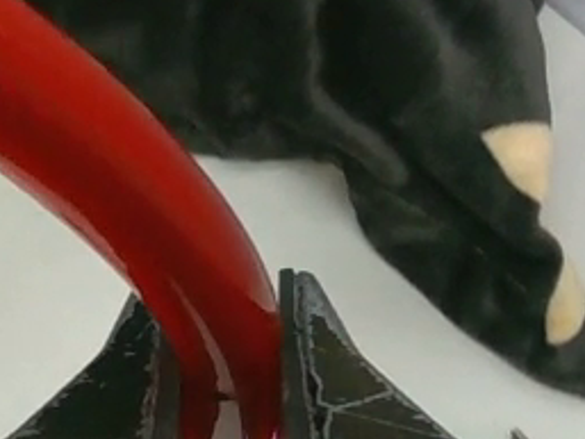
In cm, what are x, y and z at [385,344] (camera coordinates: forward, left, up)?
(47.7, -4.4, -5.9)

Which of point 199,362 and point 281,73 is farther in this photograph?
point 281,73

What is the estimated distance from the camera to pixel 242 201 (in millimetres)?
502

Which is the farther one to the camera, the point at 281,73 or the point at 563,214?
the point at 563,214

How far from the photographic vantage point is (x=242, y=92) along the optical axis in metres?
0.47

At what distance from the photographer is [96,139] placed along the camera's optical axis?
86 millimetres

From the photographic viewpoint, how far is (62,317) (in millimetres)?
441

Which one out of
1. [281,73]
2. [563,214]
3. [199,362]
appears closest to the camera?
[199,362]

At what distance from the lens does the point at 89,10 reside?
454mm

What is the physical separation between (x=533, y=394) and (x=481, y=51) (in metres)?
0.17

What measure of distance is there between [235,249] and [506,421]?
1.291 ft

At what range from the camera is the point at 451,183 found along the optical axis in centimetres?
46.4

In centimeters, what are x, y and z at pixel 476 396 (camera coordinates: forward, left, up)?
(47.5, -8.7, -8.4)

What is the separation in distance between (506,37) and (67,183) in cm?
39.2

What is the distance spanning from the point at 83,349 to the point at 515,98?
22.7 centimetres

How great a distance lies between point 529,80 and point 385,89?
70 mm

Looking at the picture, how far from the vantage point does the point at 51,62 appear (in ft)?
0.27

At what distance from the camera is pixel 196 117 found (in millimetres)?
483

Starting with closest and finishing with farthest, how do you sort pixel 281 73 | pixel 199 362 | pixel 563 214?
pixel 199 362, pixel 281 73, pixel 563 214

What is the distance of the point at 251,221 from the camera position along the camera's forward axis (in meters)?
0.50

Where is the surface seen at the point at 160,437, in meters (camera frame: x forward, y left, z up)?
(0.086, 0.012, -0.019)

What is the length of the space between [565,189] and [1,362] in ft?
1.07
